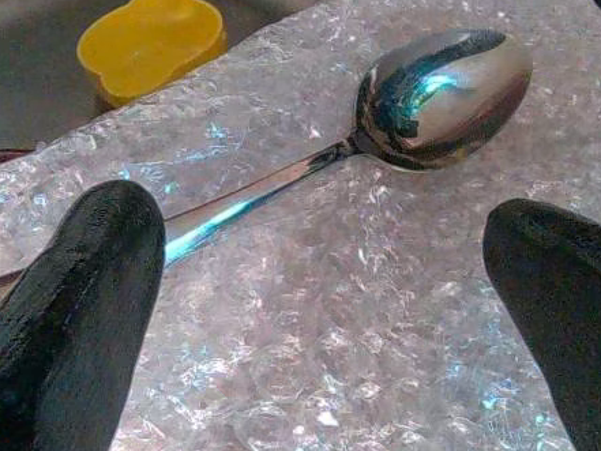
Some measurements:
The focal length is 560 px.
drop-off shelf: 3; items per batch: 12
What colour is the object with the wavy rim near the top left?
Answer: Bright yellow
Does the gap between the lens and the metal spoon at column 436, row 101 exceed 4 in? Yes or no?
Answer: yes
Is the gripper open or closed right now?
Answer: The gripper is open, with a wide gap between its two black fingers.
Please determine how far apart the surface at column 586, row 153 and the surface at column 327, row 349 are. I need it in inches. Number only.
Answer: 4.8
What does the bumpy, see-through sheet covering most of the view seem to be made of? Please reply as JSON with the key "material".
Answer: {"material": "plastic bubble wrap"}
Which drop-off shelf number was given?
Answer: The drop-off shelf given is number 3.
